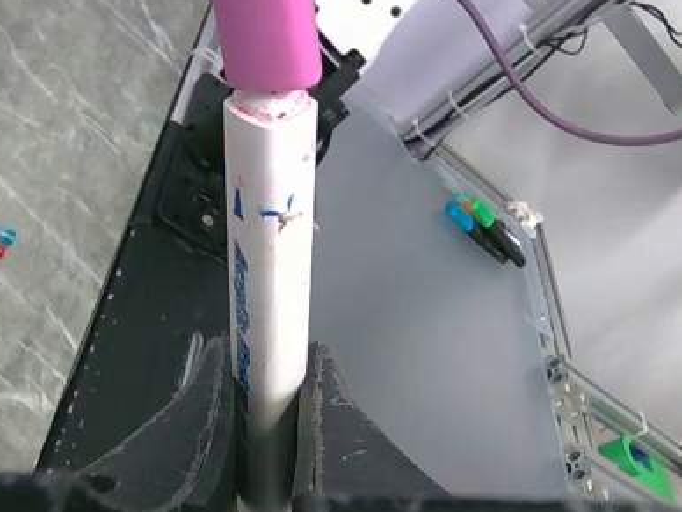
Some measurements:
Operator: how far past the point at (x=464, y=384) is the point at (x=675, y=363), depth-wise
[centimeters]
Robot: Approx. 68.8 cm.
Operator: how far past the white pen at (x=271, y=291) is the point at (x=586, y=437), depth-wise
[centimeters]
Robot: Approx. 67.0 cm.
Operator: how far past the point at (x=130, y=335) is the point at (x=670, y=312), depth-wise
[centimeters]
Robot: Approx. 82.9 cm.
